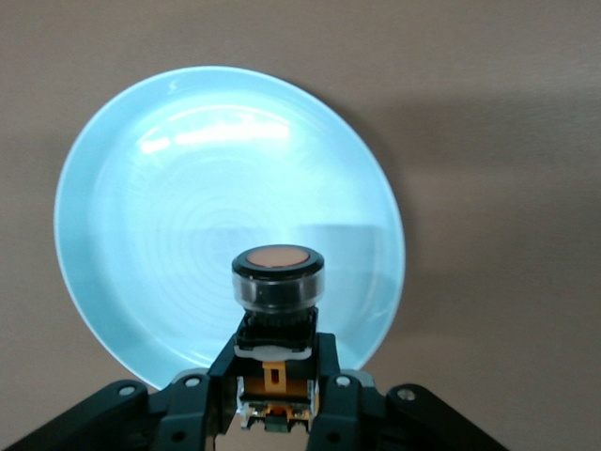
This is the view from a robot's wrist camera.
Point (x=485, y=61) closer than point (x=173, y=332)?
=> Yes.
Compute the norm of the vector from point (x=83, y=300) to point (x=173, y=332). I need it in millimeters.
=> 53 millimeters.
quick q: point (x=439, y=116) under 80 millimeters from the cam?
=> No.
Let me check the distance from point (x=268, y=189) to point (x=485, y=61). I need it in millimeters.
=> 117 millimeters.
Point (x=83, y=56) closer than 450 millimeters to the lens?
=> Yes.
